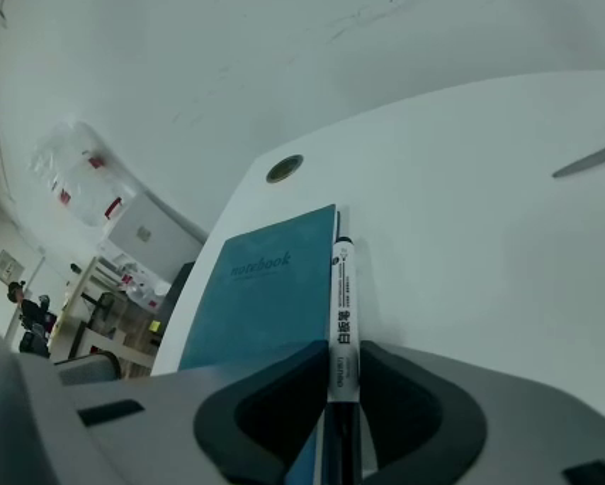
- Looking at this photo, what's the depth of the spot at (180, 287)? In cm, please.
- Depth: 96.4 cm.
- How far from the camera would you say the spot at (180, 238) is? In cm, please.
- It's about 108.6 cm away.
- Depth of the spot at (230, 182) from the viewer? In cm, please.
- The camera is 79.7 cm from the spot at (230, 182).
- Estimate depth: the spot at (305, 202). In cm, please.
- It's roughly 24.4 cm from the lens.
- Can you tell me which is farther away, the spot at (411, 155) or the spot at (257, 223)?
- It would be the spot at (257, 223).
